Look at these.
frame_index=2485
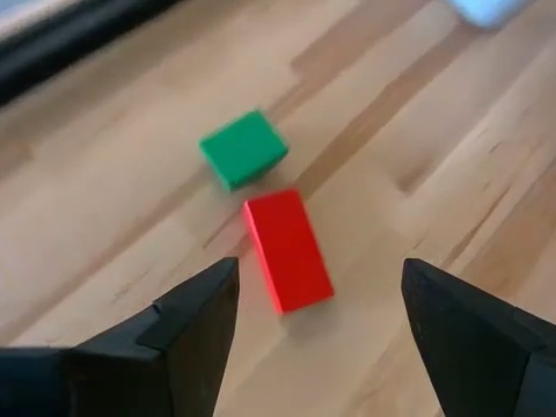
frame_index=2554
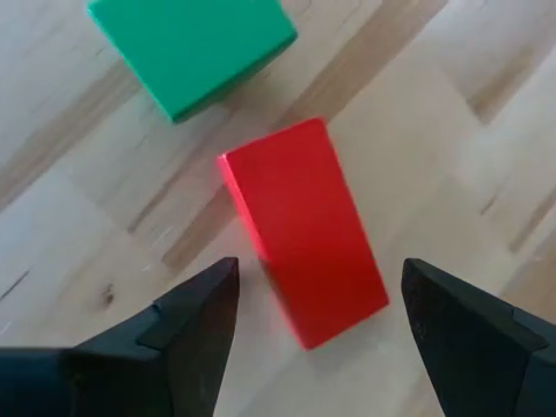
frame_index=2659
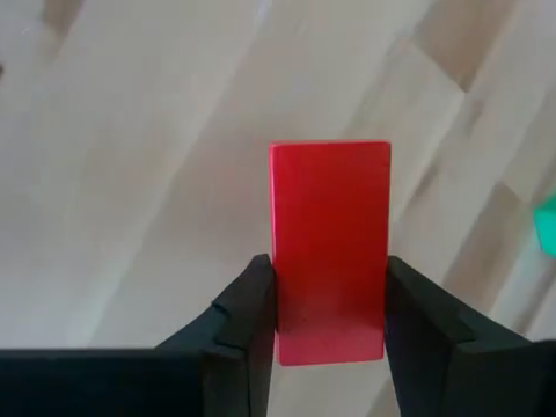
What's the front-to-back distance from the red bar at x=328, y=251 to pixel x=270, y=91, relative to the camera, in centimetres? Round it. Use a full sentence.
The depth of pixel x=270, y=91 exceeds that of the red bar at x=328, y=251 by 4 cm.
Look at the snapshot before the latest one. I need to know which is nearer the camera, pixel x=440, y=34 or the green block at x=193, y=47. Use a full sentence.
Between pixel x=440, y=34 and the green block at x=193, y=47, the one more in the foreground is the green block at x=193, y=47.
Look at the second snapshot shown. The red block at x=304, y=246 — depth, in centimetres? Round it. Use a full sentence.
The red block at x=304, y=246 appears at a camera distance of 10 cm.
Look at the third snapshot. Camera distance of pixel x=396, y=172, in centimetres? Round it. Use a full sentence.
Pixel x=396, y=172 sits 16 cm from the camera.
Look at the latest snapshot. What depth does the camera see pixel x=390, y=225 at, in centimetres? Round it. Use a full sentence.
The distance between the lens and pixel x=390, y=225 is 16 cm.
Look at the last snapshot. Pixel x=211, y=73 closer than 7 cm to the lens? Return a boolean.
false
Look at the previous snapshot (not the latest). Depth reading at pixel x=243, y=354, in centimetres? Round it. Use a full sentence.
Pixel x=243, y=354 is at a depth of 12 cm.
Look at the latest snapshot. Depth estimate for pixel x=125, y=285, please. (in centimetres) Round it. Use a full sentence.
The estimated depth of pixel x=125, y=285 from the camera is 13 cm.
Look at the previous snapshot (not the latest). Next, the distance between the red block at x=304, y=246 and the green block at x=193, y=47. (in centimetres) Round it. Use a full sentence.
Between the red block at x=304, y=246 and the green block at x=193, y=47, the distance is 6 cm.
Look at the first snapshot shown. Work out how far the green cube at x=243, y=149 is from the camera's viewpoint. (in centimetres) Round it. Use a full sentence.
From where the picture was taken, the green cube at x=243, y=149 is about 20 cm away.
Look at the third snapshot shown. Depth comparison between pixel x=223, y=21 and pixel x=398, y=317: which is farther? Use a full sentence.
Depth comparison of pixel x=223, y=21 and pixel x=398, y=317: the farther is pixel x=223, y=21.
